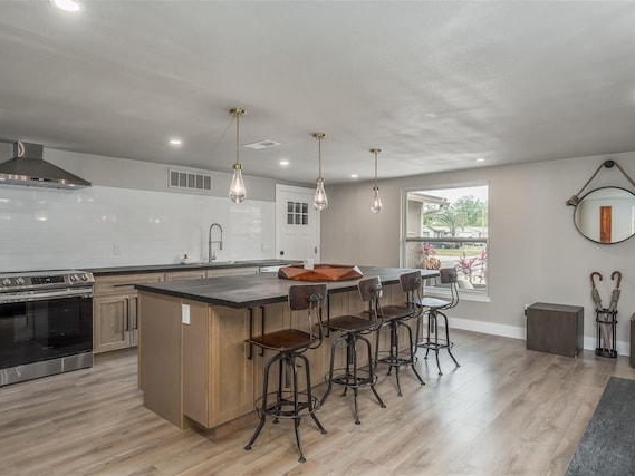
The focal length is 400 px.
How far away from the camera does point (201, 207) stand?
5851 millimetres

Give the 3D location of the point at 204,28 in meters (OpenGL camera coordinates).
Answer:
(-0.54, 1.00, -1.91)

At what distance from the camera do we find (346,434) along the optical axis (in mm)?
2756

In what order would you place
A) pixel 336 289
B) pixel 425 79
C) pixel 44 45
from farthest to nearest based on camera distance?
1. pixel 336 289
2. pixel 425 79
3. pixel 44 45

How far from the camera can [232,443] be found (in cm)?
263

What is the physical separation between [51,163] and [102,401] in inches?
109

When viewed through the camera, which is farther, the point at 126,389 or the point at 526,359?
the point at 526,359

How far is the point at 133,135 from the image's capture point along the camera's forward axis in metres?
3.90

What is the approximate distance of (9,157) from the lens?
164 inches

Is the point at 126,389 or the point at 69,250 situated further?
the point at 69,250

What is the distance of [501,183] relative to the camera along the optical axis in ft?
18.5

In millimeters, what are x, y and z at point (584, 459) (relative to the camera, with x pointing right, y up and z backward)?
(1094, -912, -1686)

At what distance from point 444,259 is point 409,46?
469 centimetres

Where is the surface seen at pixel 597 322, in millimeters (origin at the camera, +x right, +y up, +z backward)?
(3272, -992, -4805)

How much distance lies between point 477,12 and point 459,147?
2799 millimetres

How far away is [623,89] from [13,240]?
5531 millimetres

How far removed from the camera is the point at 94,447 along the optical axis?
2.53m

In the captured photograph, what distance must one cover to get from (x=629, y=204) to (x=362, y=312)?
3378mm

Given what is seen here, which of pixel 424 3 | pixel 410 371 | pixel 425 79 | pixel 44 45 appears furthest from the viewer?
pixel 410 371

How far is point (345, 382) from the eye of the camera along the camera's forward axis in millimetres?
3449

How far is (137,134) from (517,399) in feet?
13.6

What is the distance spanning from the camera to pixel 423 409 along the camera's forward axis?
125 inches

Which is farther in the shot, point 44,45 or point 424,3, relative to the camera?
point 44,45
